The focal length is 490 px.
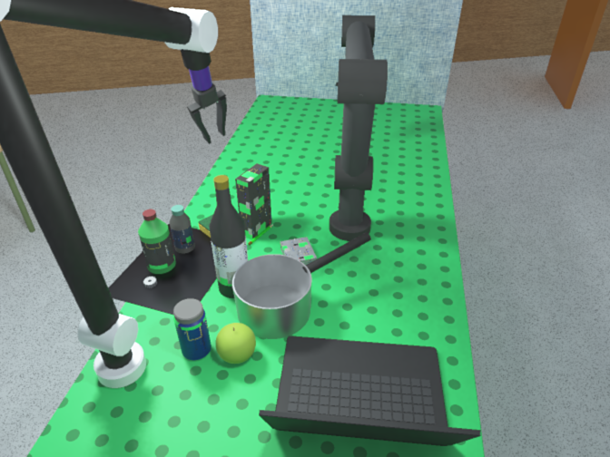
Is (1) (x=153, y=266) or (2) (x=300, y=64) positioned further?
(2) (x=300, y=64)

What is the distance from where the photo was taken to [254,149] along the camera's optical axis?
1711 millimetres

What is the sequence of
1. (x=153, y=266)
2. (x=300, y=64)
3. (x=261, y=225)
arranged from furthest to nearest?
1. (x=300, y=64)
2. (x=261, y=225)
3. (x=153, y=266)

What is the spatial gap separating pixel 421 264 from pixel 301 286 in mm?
319

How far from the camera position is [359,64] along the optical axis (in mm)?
938

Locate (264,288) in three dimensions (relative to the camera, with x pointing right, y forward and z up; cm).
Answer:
(-9.6, 114.7, -14.3)

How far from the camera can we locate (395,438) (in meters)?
0.81

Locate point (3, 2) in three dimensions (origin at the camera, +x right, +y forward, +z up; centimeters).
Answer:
(-33.6, 53.7, 25.2)

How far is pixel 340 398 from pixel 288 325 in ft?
0.62

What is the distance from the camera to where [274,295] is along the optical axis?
1131mm

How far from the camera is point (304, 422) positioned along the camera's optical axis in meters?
0.72

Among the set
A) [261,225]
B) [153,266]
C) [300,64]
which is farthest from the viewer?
[300,64]

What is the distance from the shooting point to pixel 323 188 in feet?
4.94

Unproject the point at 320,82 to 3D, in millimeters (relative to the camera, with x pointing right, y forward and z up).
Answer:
(66, 2029, 611)

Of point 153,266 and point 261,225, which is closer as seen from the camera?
point 153,266

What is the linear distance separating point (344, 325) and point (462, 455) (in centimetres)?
34.1

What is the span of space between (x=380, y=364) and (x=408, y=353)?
2.53 inches

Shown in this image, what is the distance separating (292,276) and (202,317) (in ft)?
0.85

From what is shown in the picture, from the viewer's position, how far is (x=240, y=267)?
1.07 m

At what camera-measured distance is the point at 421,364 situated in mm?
966

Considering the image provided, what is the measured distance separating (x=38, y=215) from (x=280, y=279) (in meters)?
0.57

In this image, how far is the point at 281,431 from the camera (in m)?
0.87
